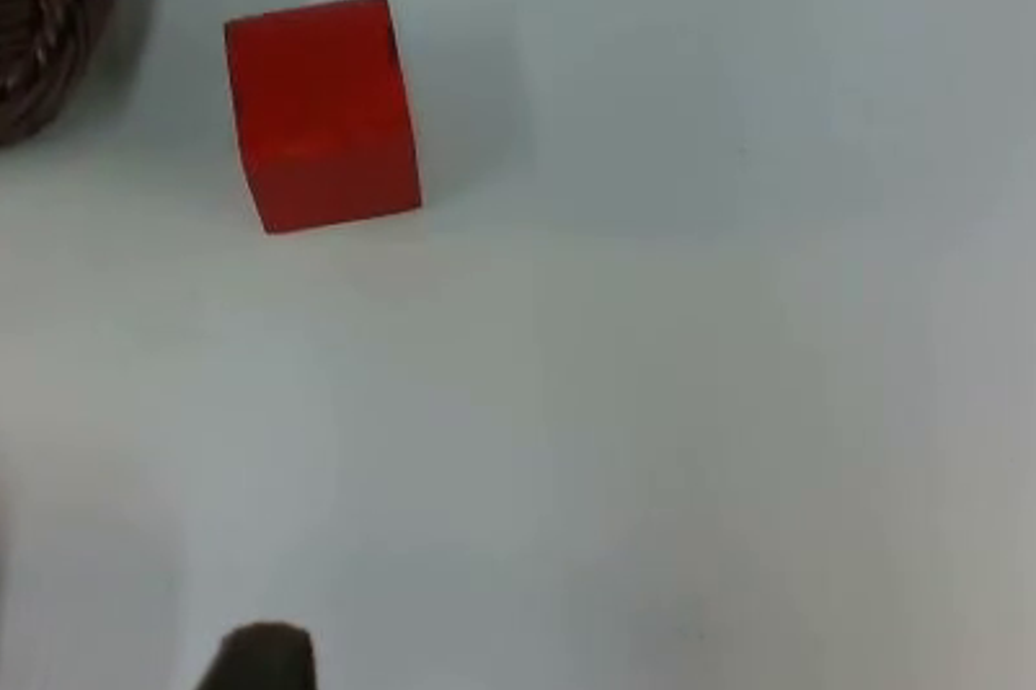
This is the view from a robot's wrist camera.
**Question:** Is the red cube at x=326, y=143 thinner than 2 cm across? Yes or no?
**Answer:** no

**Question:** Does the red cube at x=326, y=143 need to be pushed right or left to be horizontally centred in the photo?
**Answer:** right

